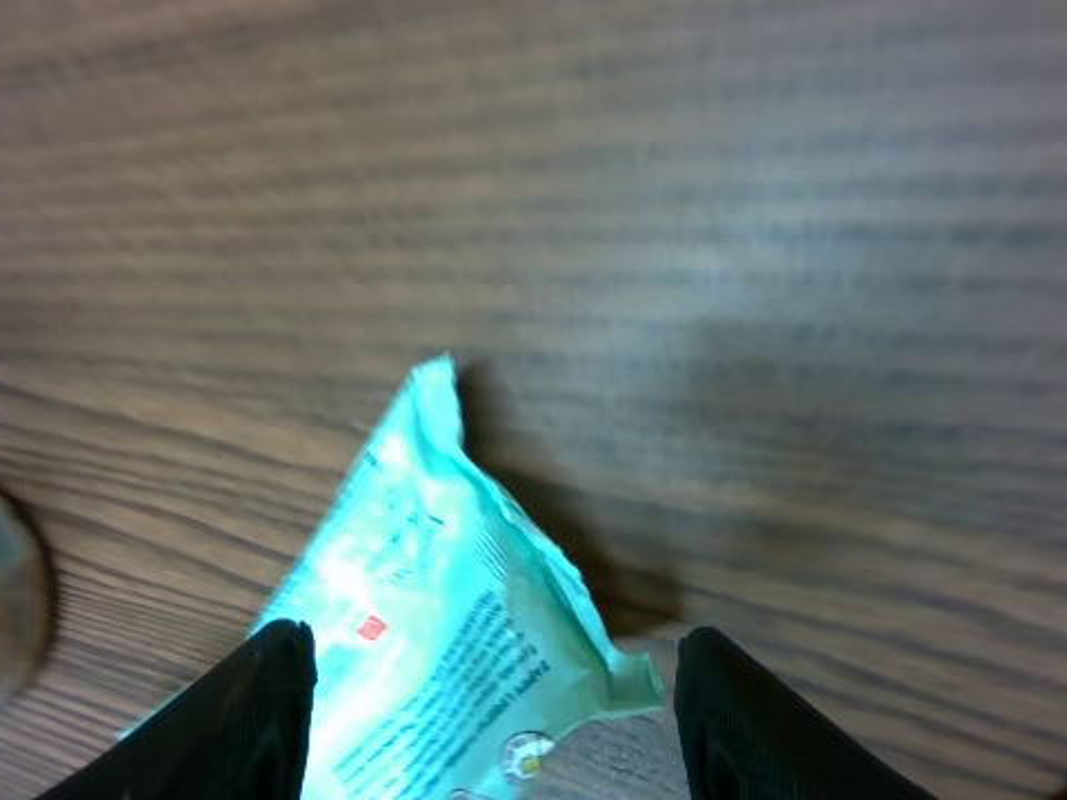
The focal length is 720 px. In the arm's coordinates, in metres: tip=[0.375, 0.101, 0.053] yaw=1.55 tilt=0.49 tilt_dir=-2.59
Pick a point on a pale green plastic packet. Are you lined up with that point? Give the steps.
Pale green plastic packet: pixel (474, 665)
Spot straight below the gripper: (553, 590)
Error right in the picture: about -0.014 m
Error up in the picture: about -0.014 m
Picture right, in the arm's axes = (cos(yaw), sin(yaw)) = (cos(1.55), sin(1.55)) = (0.021, 1.000)
Picture up, in the arm's axes = (-sin(yaw), cos(yaw)) = (-1.000, 0.021)
Move = error right * picture right + error up * picture up = -0.014 * (0.021, 1.000) + (-0.014) * (-1.000, 0.021) = (0.014, -0.014) m
Target = tip + move = (0.375, 0.101) + (0.014, -0.014) = (0.389, 0.087) m
Length of the move = sqrt(0.014^2 + (-0.014)^2) = 0.01980 m
Lined up (within 0.02 m)? 0.01980 < 0.02, so yes
